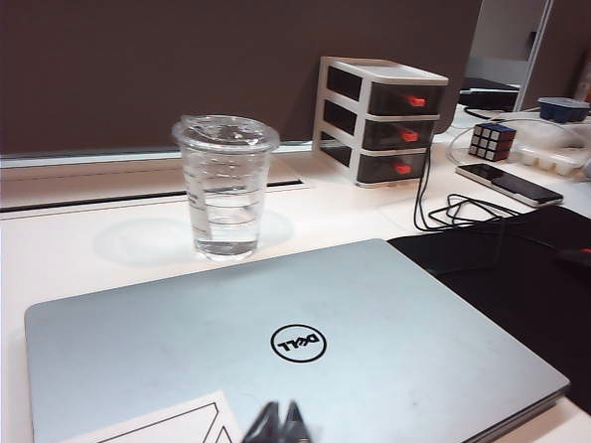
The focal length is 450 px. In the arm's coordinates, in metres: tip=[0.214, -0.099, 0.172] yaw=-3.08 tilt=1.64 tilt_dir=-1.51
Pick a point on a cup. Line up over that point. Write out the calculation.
Cup: pixel (226, 188)
Where the gripper would land: below the image
Offset right in the image ≈ -0.076 m
Offset up in the image ≈ 0.312 m
Image right, in the arm's axes = (cos(yaw), sin(yaw)) = (cos(-3.08), sin(-3.08)) = (-0.998, -0.062)
Image up, in the arm's axes = (-sin(yaw), cos(yaw)) = (0.062, -0.998)
Move = offset right · image right + offset up · image up = -0.076 · (-0.998, -0.062) + 0.312 · (0.062, -0.998) = (0.095, -0.307) m
Target = tip + move = (0.214, -0.099) + (0.095, -0.307) = (0.309, -0.406) m
Distance to move = √(0.095² + (-0.307)²) = 0.321 m
Lined up before the move (within 0.02 m)? 0.321 ≥ 0.02, so no
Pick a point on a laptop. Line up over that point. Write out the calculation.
Laptop: pixel (298, 347)
Where the gripper would land: below the image
Offset right in the image ≈ -0.001 m
Offset up in the image ≈ 0.186 m
Image right, in the arm's axes = (cos(yaw), sin(yaw)) = (cos(-3.08), sin(-3.08)) = (-0.998, -0.062)
Image up, in the arm's axes = (-sin(yaw), cos(yaw)) = (0.062, -0.998)
Move = offset right · image right + offset up · image up = -0.001 · (-0.998, -0.062) + 0.186 · (0.062, -0.998) = (0.013, -0.186) m
Target = tip + move = (0.214, -0.099) + (0.013, -0.186) = (0.227, -0.285) m
Distance to move = √(0.013² + (-0.186)²) = 0.186 m
Lined up before the move (within 0.02 m)? 0.186 ≥ 0.02, so no
